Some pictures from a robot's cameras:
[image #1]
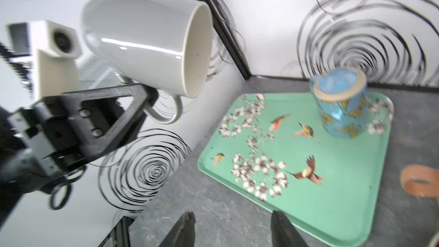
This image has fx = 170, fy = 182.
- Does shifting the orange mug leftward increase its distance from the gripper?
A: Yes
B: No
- B: No
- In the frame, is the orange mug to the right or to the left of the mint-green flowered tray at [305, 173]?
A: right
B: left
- A: right
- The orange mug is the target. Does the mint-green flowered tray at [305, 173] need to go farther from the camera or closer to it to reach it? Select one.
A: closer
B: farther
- A: closer
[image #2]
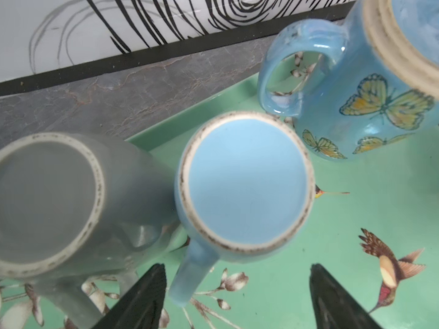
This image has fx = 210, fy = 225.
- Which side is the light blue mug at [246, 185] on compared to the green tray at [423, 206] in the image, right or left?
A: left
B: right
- A: left
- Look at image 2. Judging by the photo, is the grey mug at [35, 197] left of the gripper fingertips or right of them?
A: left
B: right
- A: left
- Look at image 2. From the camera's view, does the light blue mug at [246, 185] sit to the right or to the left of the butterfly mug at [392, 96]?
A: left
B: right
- A: left
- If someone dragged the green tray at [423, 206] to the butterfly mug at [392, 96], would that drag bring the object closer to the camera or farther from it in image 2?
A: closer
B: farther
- A: closer
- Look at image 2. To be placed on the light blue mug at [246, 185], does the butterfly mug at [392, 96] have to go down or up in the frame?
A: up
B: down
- B: down
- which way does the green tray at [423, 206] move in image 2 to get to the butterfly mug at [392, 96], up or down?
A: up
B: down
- A: up
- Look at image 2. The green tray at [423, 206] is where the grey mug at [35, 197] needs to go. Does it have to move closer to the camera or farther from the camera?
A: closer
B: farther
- B: farther
